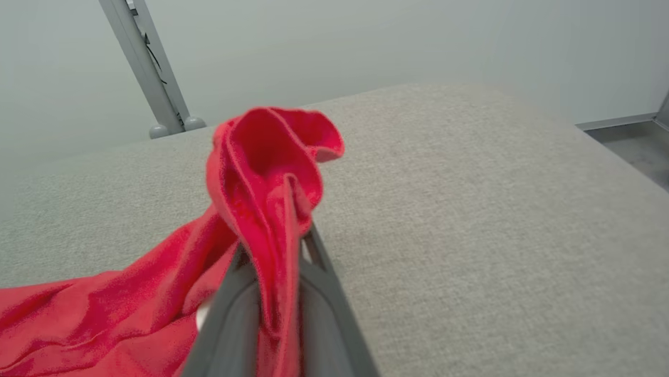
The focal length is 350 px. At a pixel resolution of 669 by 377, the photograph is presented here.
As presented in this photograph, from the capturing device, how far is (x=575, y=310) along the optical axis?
18.2 cm

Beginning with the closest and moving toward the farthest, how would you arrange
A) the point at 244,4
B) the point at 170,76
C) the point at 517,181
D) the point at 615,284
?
the point at 615,284
the point at 517,181
the point at 244,4
the point at 170,76

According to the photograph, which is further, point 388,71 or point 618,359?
point 388,71

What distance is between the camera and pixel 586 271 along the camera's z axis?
19.9cm

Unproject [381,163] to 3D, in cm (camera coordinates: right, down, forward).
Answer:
(3.6, -1.9, 27.9)

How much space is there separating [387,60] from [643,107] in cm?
58.1

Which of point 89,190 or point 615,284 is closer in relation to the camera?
point 615,284

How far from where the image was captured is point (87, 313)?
16.1cm

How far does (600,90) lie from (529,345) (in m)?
0.783

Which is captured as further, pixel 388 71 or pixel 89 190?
pixel 388 71

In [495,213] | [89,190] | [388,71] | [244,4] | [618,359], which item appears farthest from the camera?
[388,71]

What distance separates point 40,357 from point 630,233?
332mm

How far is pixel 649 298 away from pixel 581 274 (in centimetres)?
3.0

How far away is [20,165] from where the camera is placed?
2.028 feet

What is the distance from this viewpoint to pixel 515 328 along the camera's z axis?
17.5cm

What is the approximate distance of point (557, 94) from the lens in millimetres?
749

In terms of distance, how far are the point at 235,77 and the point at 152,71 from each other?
14.5cm

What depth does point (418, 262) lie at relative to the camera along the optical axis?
0.206 meters

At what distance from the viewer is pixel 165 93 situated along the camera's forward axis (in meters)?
0.606

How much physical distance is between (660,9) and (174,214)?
0.874 m

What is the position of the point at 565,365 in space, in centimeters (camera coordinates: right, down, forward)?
(10.1, 7.8, 16.2)

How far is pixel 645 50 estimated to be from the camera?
2.343ft

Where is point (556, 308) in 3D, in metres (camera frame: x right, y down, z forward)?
(0.109, 0.059, 0.183)
